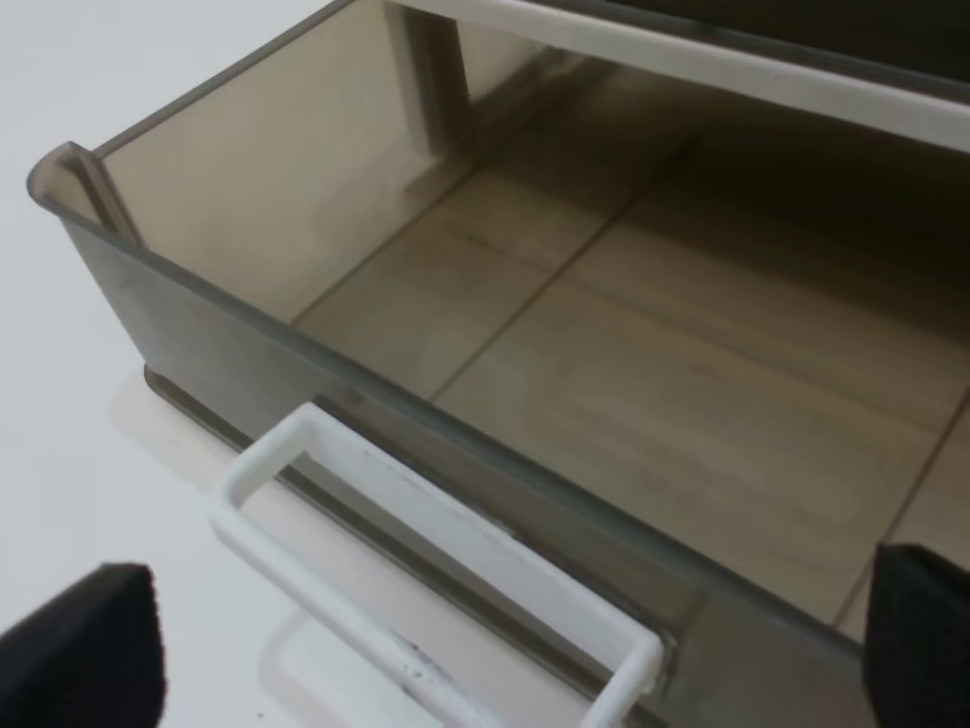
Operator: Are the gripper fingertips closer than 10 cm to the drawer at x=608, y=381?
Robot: no
